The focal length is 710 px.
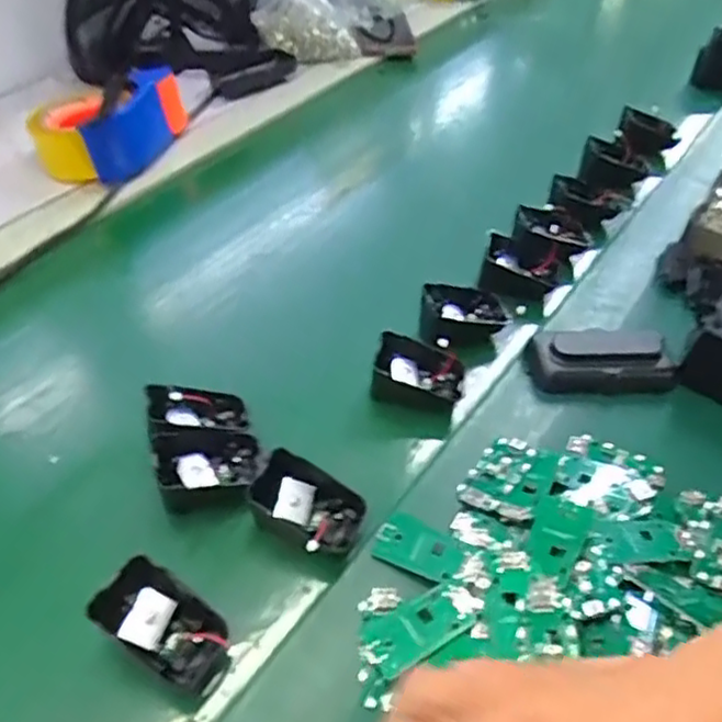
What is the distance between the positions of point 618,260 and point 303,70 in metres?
0.53

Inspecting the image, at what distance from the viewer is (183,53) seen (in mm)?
949

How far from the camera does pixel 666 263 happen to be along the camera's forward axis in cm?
62.1

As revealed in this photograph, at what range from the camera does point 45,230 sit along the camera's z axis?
665mm

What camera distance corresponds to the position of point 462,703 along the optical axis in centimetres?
27.1

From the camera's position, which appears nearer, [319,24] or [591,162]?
[591,162]

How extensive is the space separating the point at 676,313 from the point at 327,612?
38.1 centimetres

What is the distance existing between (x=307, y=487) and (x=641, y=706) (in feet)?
0.79

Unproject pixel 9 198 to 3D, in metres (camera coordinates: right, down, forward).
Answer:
(-0.358, -0.166, 0.727)

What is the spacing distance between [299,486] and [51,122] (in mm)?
501

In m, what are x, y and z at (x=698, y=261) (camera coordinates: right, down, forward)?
(0.301, -0.089, 0.637)

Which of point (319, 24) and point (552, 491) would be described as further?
point (319, 24)

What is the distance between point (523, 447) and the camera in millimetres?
481

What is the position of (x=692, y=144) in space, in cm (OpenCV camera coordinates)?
(39.1, -25.5, 84.1)

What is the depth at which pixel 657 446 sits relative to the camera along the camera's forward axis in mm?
525

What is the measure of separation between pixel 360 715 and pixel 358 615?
52mm

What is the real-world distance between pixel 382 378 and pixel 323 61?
60.6 centimetres

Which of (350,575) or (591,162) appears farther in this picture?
(591,162)

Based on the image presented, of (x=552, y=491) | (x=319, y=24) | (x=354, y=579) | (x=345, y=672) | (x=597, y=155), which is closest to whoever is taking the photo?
(x=345, y=672)

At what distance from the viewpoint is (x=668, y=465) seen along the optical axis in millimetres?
526

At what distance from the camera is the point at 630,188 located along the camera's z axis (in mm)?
748

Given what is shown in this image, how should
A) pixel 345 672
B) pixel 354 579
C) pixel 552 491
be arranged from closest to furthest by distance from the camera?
1. pixel 345 672
2. pixel 354 579
3. pixel 552 491

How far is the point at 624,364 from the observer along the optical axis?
20.56 inches
